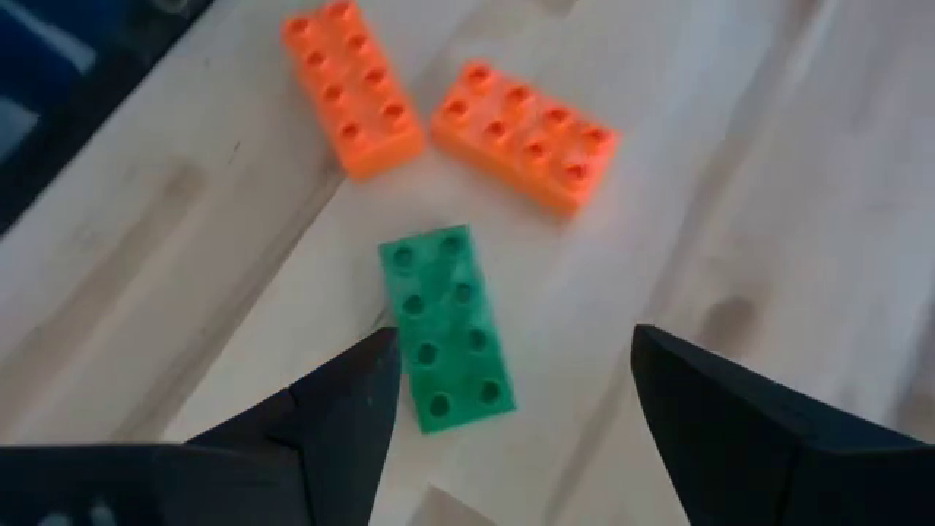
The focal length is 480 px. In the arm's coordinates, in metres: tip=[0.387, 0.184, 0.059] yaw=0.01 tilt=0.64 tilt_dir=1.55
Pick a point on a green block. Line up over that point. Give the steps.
Green block: at (446, 329)
Going straight down, the gripper lands at: (504, 361)
Gap right in the image ≈ -0.020 m
Gap up in the image ≈ 0.011 m
Image right, in the arm's axes = (cos(yaw), sin(yaw)) = (cos(0.01), sin(0.01)) = (1.000, 0.010)
Image up, in the arm's axes = (-sin(yaw), cos(yaw)) = (-0.010, 1.000)
Move = gap right × image right + gap up × image up = -0.020 × (1.000, 0.010) + 0.011 × (-0.010, 1.000) = (-0.020, 0.011) m
New position = tip + move = (0.387, 0.184) + (-0.020, 0.011) = (0.367, 0.195) m
Distance to move = √((-0.020)² + 0.011²) = 0.023 m
Already lined up (within 0.02 m)? 0.023 ≥ 0.02, so no
